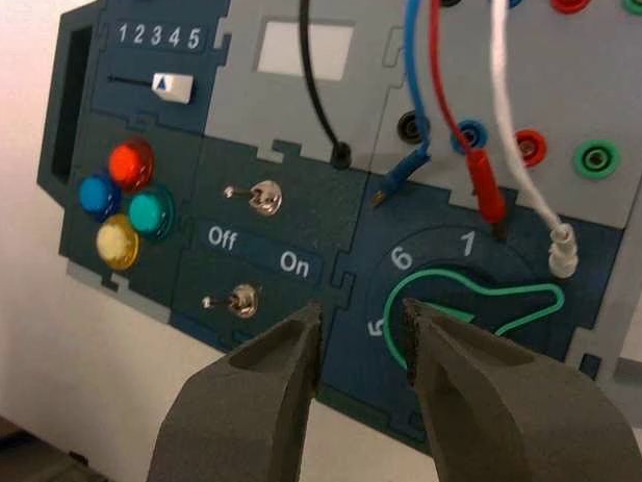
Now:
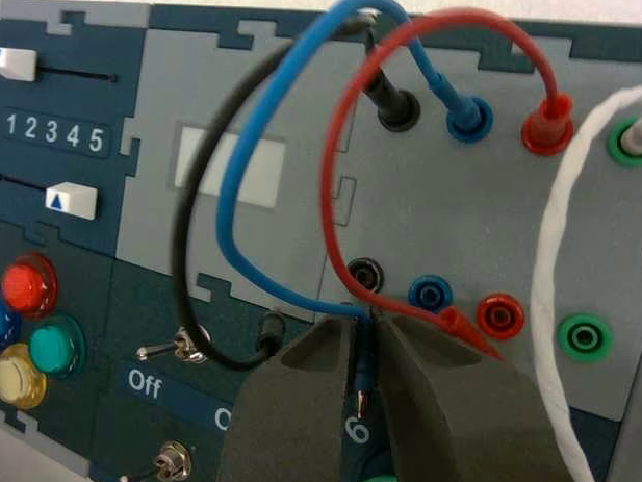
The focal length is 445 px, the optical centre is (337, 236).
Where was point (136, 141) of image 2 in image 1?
[228, 36]
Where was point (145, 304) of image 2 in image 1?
[226, 171]
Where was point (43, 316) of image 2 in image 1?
[140, 189]
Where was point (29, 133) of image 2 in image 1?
[137, 39]
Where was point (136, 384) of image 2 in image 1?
[215, 239]
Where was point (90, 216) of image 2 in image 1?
[185, 99]
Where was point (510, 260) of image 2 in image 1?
[536, 102]
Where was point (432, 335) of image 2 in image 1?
on the gripper
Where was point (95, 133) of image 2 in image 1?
[193, 33]
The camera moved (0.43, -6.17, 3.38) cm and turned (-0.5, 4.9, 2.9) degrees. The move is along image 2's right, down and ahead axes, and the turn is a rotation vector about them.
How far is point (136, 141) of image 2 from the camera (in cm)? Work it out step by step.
Same point in image 1: (228, 36)
Lens distortion: small
Corrected for the turn = (228, 36) rotated by (0.5, -4.9, -2.9) degrees = (176, 33)
Disparity in y = 33 - 141 = -108 px
Pixels from centre = 33 - 236 = -203 px
Depth = (focal length * move down - pixels from centre * move ahead) / disparity = (445 * (-6.17) - (-203) * 3.38) / (-108) = (-2745.65 - (-686.14)) / (-108) = -2059.51 / (-108) = 19.1 cm
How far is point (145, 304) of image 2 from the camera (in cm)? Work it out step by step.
Same point in image 1: (226, 171)
Lens distortion: small
Corrected for the turn = (226, 171) rotated by (0.5, -4.9, -2.9) degrees = (181, 172)
Disparity in y = 172 - 304 = -132 px
Pixels from centre = 172 - 236 = -64 px
Depth = (focal length * move down - pixels from centre * move ahead) / disparity = (445 * (-6.17) - (-64) * 3.38) / (-132) = (-2745.65 - (-216.32)) / (-132) = -2529.33 / (-132) = 19.2 cm
